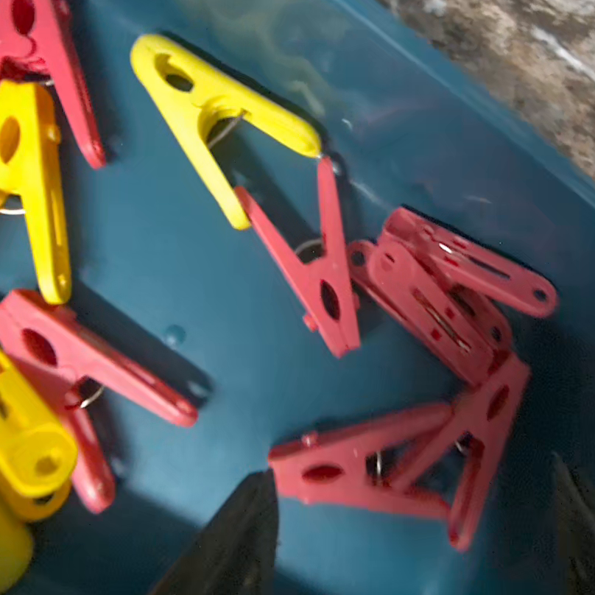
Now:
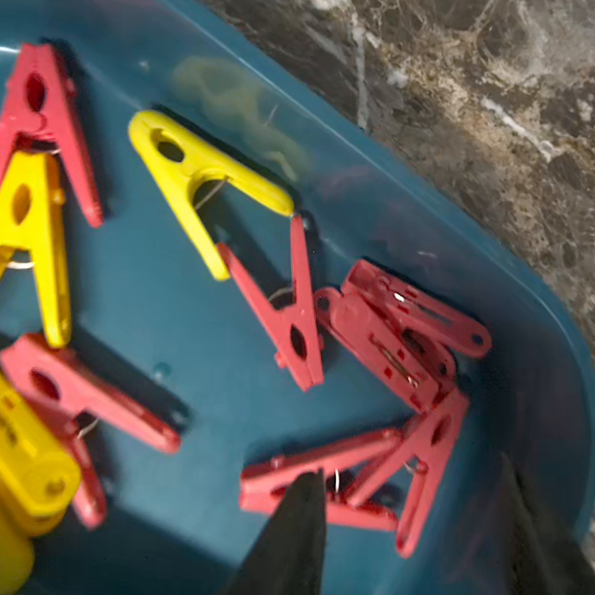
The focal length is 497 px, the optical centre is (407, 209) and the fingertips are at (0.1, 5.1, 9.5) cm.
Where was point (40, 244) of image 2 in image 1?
[32, 187]
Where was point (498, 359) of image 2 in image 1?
[565, 319]
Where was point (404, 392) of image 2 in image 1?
[454, 358]
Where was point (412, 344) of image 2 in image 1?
[461, 304]
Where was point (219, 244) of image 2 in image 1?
[237, 188]
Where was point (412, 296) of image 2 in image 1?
[460, 247]
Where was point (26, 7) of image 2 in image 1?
out of view
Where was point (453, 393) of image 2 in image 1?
[510, 360]
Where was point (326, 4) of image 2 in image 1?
out of view
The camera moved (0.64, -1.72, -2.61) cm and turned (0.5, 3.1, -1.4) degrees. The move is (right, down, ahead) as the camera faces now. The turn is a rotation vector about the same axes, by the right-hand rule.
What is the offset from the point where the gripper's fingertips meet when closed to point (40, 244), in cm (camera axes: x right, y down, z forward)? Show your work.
Same point in image 1: (32, 187)
Lens distortion: small
Without the rotation = (32, 187) rotated by (-0.5, -3.1, 1.4) degrees = (-11, 181)
Parallax in y = 181 - 244 = -63 px
Pixels from centre = 181 - 209 = -28 px
Depth = (focal length * move down - pixels from centre * move ahead) / parallax = (497 * (-1.72) - (-28) * (-2.61)) / (-63) = (-854.84 - 73.08) / (-63) = -927.92 / (-63) = 14.7 cm
Right of the camera = (x - centre x) * depth / focal length = (40 - 407) * 14.7 / 497 = -10.9 cm
Down from the camera = (y - centre y) * depth / focal length = (244 - 209) * 14.7 / 497 = 1.0 cm
From the fingertips = (right, down, depth) - fingertips = (-10.9, 1.0, 14.7) - (0.1, 5.1, 9.5) = (-11.0, -4.1, 5.2) cm
Would the fingertips close on that exact spot? no
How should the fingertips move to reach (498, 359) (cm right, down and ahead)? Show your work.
Same point in image 1: (565, 319)
Lens distortion: small
Without the rotation = (565, 319) rotated by (-0.5, -3.1, 1.4) degrees = (533, 325)
Parallax in x = 533 - 498 = 35 px
Pixels from centre = 533 - 407 = 126 px
Depth = (focal length * move right - pixels from centre * move ahead) / parallax = (497 * 0.64 - 126 * (-2.61)) / 35 = (318.08 - (-328.86)) / 35 = 646.94 / 35 = 18.5 cm
Right of the camera ~ 3.4 cm
Down from the camera ~ 5.2 cm
From the fingertips = (right, down, depth) - fingertips = (3.4, 5.2, 18.5) - (0.1, 5.1, 9.5) = (3.3, 0.1, 9.0) cm
Would the fingertips close on that exact spot? no
